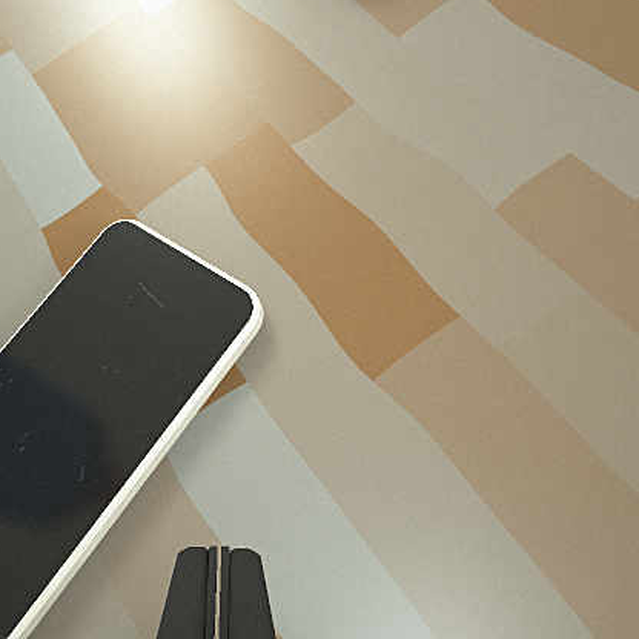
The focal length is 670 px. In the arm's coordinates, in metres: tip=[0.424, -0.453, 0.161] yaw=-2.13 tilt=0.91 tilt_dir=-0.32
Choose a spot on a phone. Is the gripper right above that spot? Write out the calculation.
Phone: pixel (46, 443)
Spot straight below the gripper: (309, 593)
Error right in the picture: about -0.086 m
Error up in the picture: about 0.043 m
Picture right, in the arm's axes = (cos(yaw), sin(yaw)) = (cos(-2.13), sin(-2.13)) = (-0.531, -0.848)
Picture up, in the arm's axes = (-sin(yaw), cos(yaw)) = (0.848, -0.531)
Move = error right * picture right + error up * picture up = -0.086 * (-0.531, -0.848) + 0.043 * (0.848, -0.531) = (0.082, 0.050) m
Target = tip + move = (0.424, -0.453) + (0.082, 0.050) = (0.506, -0.403) m
Distance to move = sqrt(0.082^2 + 0.050^2) = 0.096 m
Lined up (within 0.02 m)? 0.096 >= 0.02, so no
